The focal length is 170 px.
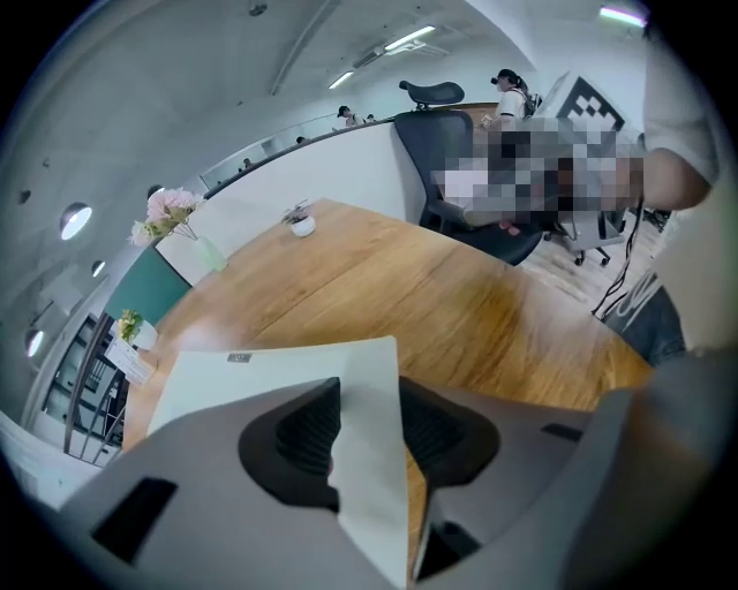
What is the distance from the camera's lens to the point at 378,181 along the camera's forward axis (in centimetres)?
72.8

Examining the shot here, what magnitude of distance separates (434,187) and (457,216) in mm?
327

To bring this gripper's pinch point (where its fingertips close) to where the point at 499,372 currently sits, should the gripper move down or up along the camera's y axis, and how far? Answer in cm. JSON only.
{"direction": "down", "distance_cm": 2.1}

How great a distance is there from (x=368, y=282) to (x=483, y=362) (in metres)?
0.177

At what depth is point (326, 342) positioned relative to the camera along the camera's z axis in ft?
0.675

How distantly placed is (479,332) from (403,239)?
0.206 meters

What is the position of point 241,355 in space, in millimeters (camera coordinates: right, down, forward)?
(-121, 59, 141)

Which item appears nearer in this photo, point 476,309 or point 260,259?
point 476,309

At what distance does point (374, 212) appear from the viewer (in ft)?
1.348

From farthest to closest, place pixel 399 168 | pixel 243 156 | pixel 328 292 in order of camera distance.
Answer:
pixel 243 156 → pixel 399 168 → pixel 328 292

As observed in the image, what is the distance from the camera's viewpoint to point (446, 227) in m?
0.661

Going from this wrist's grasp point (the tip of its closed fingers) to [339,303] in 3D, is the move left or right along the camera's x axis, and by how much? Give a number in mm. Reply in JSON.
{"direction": "left", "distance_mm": 48}

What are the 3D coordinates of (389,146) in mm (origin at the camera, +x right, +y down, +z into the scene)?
(97, -676, 652)

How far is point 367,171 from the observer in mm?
666

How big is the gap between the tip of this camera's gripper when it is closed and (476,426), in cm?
6.8

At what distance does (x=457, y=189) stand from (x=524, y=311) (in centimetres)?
83.1

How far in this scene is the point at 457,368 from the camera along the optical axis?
0.491ft

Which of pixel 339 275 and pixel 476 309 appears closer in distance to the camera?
pixel 476 309

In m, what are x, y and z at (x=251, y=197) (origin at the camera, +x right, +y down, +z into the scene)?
(-0.388, -0.324, 0.474)

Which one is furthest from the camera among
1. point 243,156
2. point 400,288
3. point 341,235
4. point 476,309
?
point 243,156

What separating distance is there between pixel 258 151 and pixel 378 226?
6.584 metres

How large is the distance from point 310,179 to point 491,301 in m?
0.679

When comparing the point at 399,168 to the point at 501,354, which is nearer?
the point at 501,354

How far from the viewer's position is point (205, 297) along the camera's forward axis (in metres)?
0.381

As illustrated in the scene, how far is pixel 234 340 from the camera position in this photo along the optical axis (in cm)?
24.9

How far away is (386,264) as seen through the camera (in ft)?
0.888

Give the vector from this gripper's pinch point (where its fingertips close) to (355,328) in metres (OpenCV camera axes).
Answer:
(-0.023, -0.011, 0.099)
